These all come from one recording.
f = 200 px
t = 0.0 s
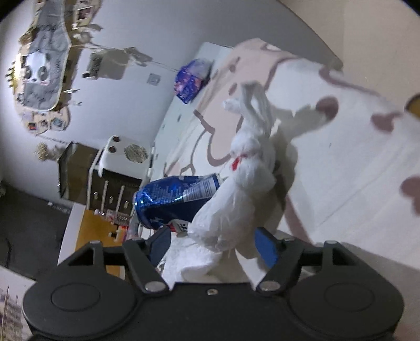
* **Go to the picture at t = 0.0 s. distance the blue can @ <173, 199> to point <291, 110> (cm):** 15.5
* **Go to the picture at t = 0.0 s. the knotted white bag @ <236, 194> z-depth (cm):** 14.0
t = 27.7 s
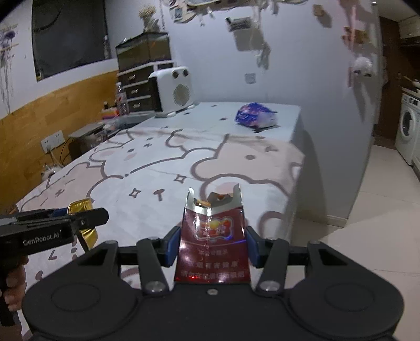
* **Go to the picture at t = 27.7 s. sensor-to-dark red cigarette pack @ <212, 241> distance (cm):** 12.2
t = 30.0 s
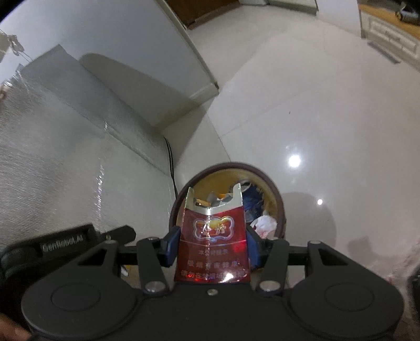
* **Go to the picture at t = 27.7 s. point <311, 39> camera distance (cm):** 64.0
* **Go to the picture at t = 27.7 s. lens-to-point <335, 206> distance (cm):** 105.8
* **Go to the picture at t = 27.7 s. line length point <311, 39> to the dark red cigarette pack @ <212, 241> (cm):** 97.8
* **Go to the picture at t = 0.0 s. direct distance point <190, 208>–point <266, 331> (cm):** 17.3
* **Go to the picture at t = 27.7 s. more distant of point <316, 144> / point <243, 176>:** point <316, 144>
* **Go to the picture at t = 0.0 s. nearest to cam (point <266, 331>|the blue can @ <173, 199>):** point <266, 331>
